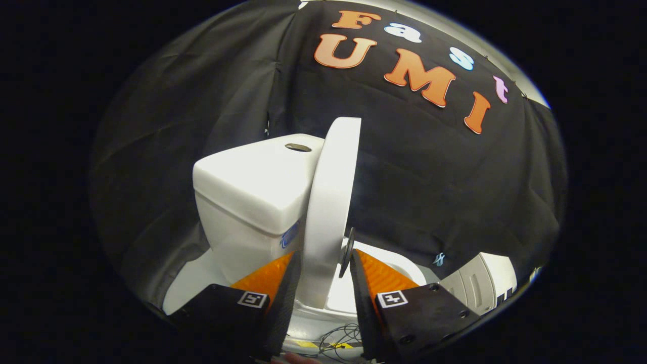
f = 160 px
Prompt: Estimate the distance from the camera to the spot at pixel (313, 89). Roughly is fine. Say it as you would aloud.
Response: Nine hundred twelve millimetres.

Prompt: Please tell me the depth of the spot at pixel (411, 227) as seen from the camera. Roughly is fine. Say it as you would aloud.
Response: One thousand one hundred sixty-three millimetres.

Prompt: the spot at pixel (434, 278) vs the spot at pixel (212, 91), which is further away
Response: The spot at pixel (434, 278).

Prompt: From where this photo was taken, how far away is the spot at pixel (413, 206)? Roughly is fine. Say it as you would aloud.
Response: One thousand eighty-one millimetres.

